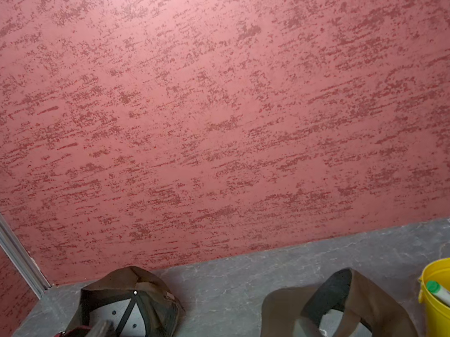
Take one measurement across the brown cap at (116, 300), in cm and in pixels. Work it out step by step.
True span: about 21.0 cm
Edge pixels: (80, 294), (182, 313)
Span in the image = sqrt((182 - 80)^2 + (313 - 294)^2) = 104 px
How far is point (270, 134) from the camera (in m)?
0.58
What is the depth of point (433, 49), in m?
0.47
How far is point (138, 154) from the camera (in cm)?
65.7
